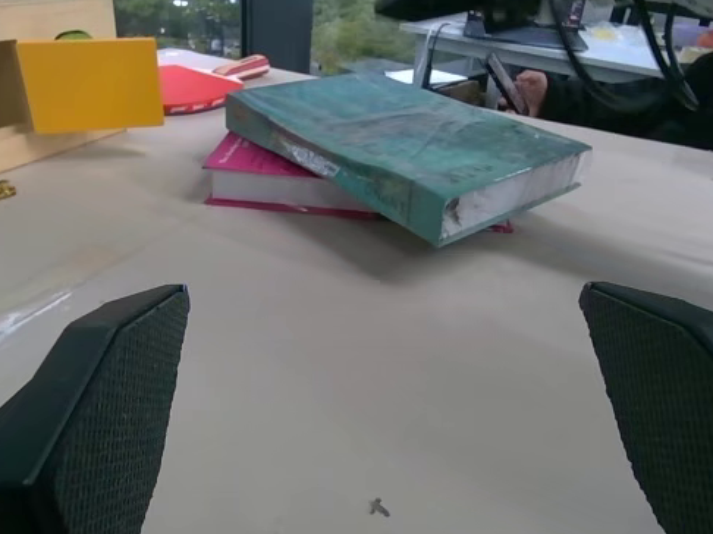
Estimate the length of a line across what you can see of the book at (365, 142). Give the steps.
Actual size ≈ 24.7 cm
Endpoints: (230, 94), (538, 205)
Size in pixels = √((538 - 230)² + (205 - 94)²) = 327 px
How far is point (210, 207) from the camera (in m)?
0.423
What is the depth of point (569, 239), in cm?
41.5
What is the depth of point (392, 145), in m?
0.394
